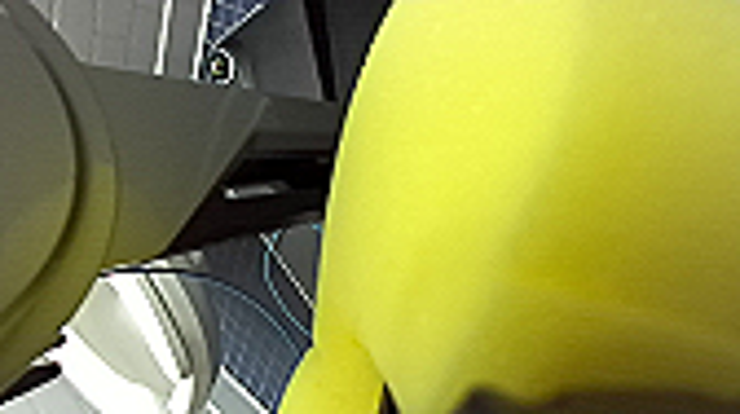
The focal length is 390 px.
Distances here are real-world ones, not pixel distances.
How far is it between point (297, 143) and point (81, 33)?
1.045 m

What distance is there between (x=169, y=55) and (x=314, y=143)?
108.4 centimetres

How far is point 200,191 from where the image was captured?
0.167 m

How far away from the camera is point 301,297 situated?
22.25 inches

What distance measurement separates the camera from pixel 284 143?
0.223 metres

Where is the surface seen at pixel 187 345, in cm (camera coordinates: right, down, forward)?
(-27.4, 21.5, 61.0)

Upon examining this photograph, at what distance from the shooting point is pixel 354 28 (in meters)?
0.525

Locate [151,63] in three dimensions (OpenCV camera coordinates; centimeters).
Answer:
(-60.7, -42.9, 112.0)

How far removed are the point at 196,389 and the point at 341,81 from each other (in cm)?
53.7

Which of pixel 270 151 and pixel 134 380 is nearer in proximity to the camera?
pixel 270 151

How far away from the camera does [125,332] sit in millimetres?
777

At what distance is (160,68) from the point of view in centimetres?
113.0

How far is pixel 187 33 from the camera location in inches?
41.31

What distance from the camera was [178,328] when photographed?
23.85 inches

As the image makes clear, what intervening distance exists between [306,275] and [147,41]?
36.76 inches

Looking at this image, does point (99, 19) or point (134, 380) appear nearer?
point (134, 380)

